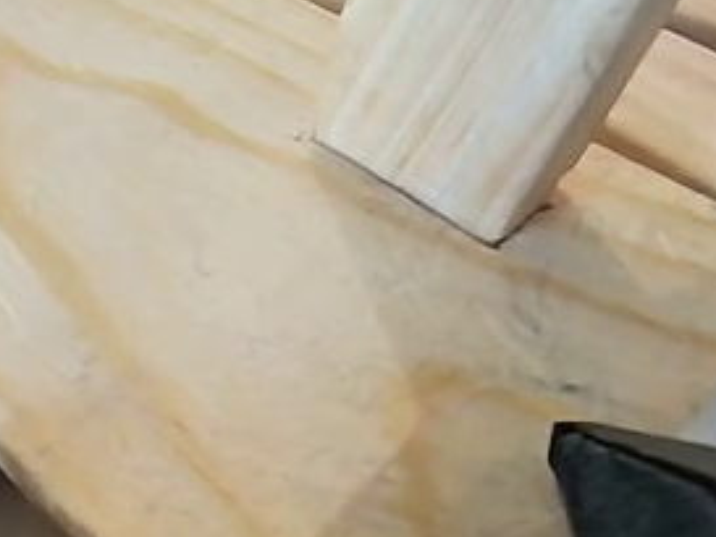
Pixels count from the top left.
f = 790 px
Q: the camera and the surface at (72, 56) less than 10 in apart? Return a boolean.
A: True
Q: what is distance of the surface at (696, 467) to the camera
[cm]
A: It's 7.5 cm away.
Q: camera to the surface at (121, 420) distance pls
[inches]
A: That's 3.6 in.
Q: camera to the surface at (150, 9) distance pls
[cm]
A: Somewhere near 15.2 cm.
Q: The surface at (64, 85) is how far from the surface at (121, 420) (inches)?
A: The distance is about 2.6 in.
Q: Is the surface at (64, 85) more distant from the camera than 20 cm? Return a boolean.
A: False
